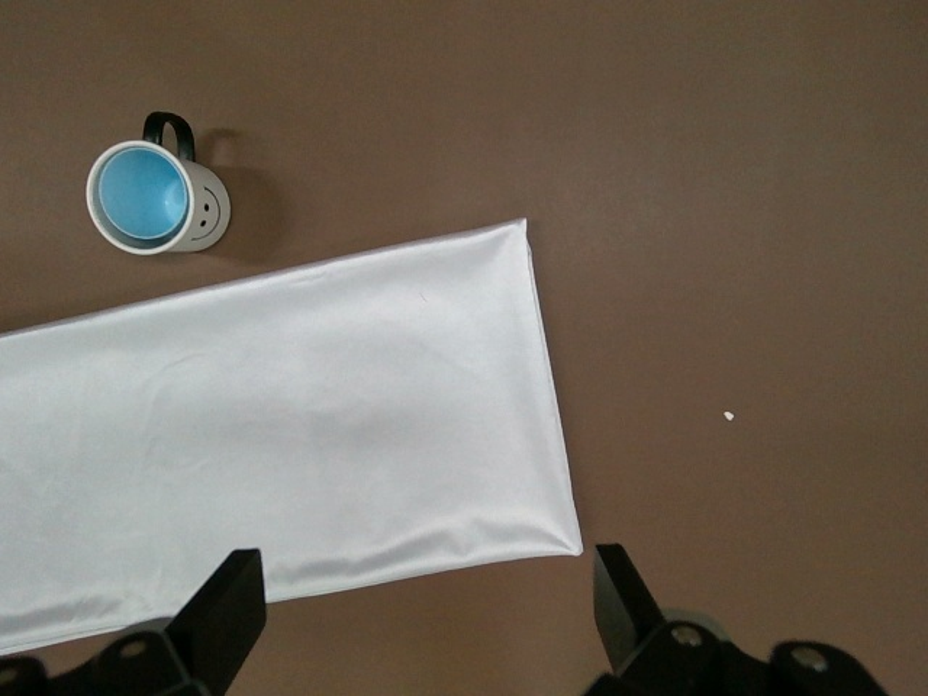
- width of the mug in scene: 10 centimeters
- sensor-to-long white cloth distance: 58 centimeters
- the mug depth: 50 centimeters
